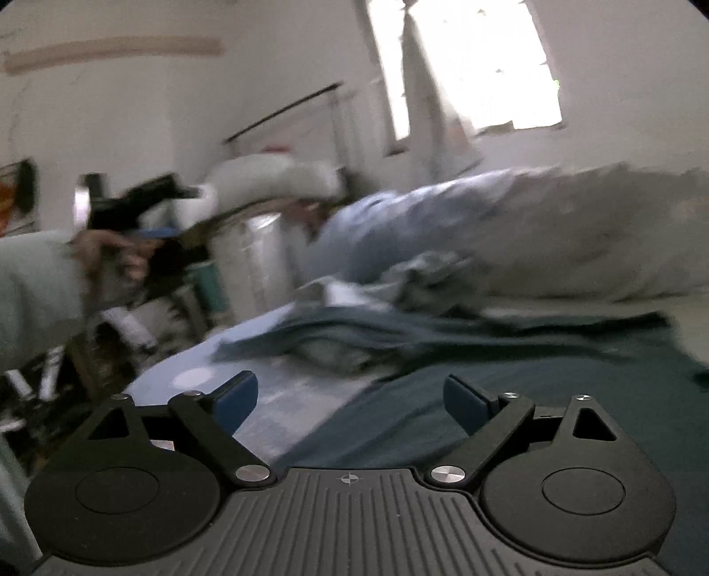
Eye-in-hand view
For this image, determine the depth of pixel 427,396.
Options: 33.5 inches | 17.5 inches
17.5 inches
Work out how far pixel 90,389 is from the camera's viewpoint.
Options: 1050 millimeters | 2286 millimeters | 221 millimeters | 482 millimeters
1050 millimeters
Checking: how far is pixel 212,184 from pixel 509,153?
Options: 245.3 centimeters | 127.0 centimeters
127.0 centimeters
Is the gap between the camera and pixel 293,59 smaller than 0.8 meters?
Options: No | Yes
No
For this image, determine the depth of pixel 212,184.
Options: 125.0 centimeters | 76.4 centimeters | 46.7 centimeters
125.0 centimeters
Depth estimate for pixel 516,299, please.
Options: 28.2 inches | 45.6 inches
28.2 inches
